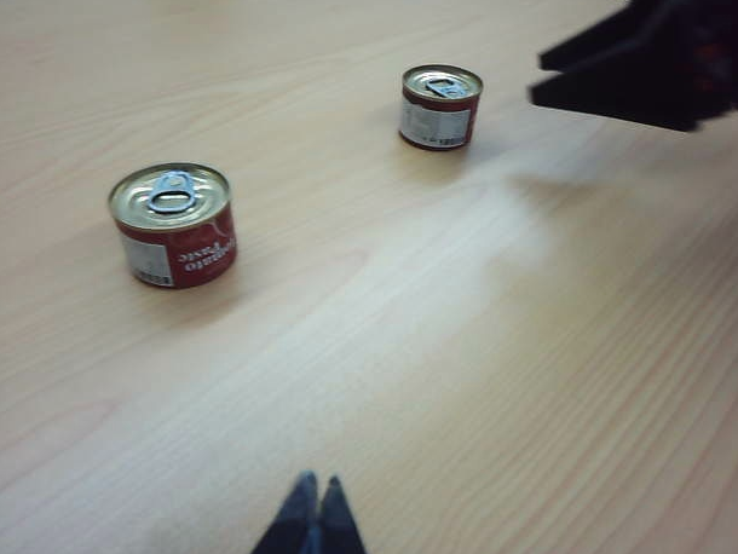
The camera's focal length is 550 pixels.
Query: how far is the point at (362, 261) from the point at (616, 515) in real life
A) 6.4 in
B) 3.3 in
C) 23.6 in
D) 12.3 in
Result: A
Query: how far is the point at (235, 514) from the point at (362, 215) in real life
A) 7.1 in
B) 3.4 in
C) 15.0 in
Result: A
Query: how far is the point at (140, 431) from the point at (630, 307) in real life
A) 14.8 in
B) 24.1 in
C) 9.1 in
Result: C
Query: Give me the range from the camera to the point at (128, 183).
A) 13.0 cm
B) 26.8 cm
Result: B
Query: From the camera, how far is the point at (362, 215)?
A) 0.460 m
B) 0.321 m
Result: B
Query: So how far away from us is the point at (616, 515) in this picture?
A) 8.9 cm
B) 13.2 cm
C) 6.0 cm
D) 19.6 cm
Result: D
